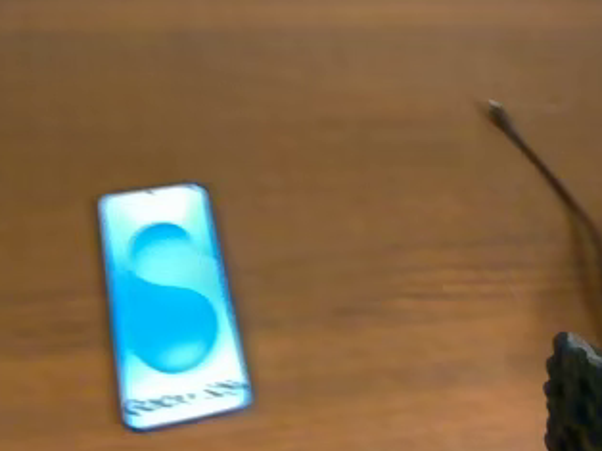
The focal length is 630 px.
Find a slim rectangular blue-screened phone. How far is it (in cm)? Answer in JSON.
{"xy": [179, 363], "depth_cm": 37.6}
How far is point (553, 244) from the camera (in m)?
0.470
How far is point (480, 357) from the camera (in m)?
0.411
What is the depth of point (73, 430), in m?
0.354
